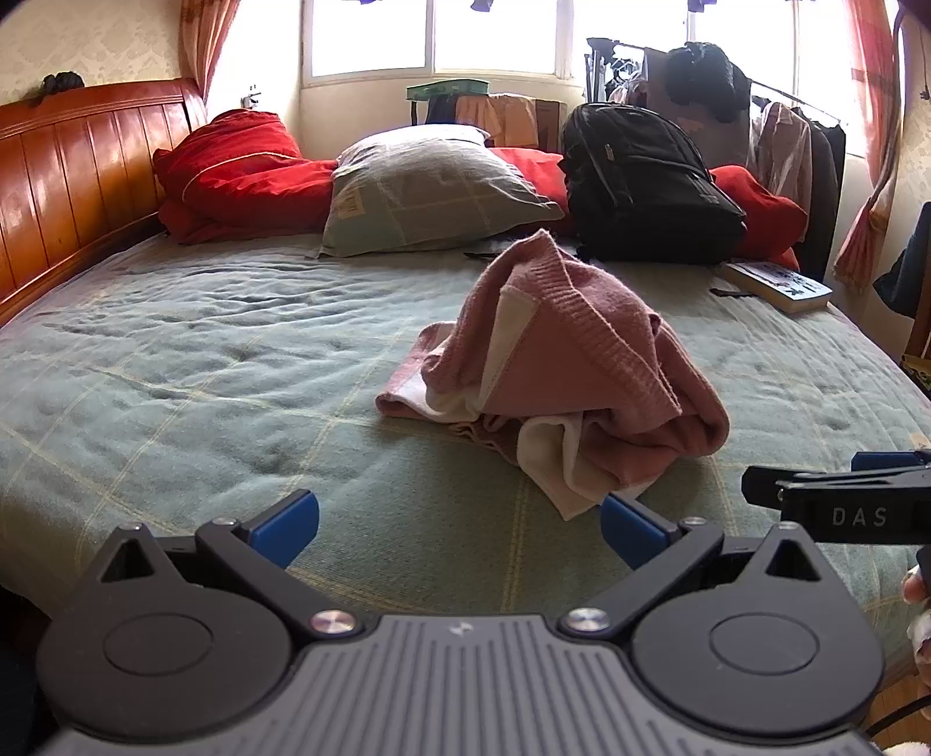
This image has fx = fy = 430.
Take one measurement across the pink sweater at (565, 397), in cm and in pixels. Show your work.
Physical size ~ 14.1 cm
Edge pixels: (519, 465), (636, 294)
Size in pixels = sqrt((636 - 519)**2 + (465 - 294)**2) = 207 px
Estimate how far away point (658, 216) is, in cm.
64.0
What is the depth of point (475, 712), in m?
0.042
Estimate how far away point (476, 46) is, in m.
1.961
